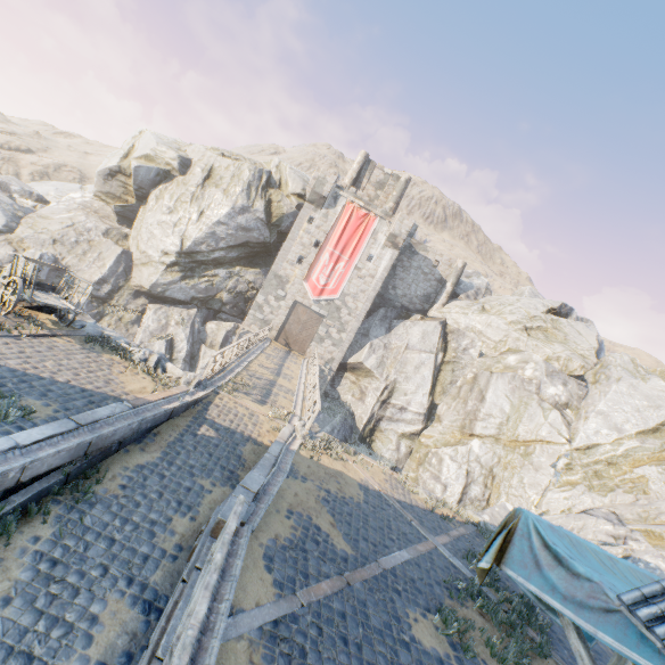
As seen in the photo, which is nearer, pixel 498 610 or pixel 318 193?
pixel 498 610

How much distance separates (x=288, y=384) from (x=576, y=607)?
51.6ft

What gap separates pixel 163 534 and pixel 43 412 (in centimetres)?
355

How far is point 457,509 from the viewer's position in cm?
1431

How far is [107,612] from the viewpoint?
592cm

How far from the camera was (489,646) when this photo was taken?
765 cm

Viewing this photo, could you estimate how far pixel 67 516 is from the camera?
22.7 ft

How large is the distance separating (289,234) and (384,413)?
1699 cm

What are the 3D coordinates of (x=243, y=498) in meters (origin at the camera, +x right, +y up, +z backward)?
(-1.52, -2.80, -6.21)

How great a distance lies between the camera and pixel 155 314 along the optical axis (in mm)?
29826

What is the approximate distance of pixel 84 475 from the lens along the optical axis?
7.73 meters

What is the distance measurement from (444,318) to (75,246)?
32518mm

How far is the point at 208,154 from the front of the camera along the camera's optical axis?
1331 inches

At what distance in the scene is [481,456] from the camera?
24368mm

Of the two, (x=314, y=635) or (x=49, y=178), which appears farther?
(x=49, y=178)

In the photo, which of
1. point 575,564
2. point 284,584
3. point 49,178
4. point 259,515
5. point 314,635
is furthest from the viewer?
point 49,178

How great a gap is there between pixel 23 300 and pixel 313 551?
11.0 metres

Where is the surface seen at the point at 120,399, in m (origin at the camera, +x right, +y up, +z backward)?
(-5.61, -1.74, -9.55)

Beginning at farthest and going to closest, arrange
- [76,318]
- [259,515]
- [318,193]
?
[318,193]
[76,318]
[259,515]

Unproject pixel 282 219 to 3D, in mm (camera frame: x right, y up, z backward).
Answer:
(-4473, 10243, -32529)

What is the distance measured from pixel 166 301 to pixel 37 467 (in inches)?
1076

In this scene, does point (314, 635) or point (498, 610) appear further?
point (498, 610)

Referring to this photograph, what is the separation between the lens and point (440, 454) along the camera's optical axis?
25.8 metres
